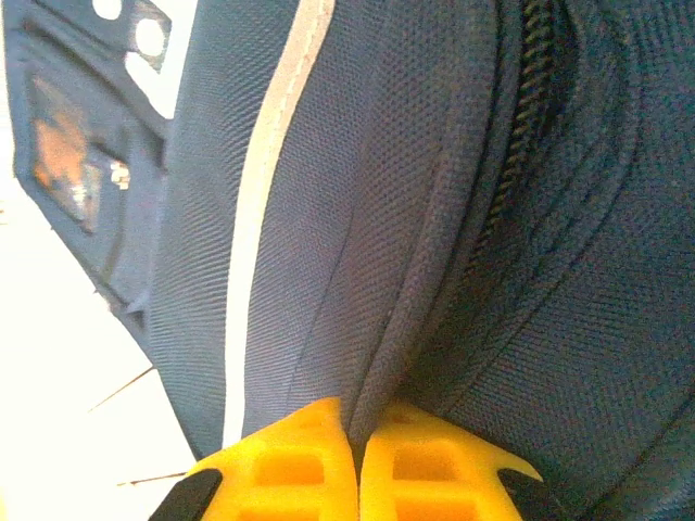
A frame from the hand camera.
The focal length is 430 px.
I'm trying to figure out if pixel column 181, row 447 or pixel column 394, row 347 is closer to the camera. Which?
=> Pixel column 394, row 347 is in front.
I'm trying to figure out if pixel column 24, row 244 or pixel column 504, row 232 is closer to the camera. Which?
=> Pixel column 504, row 232 is in front.
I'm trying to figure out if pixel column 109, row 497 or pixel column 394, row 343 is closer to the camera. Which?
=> Pixel column 394, row 343 is in front.
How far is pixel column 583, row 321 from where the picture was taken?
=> Somewhere near 7.6 cm.
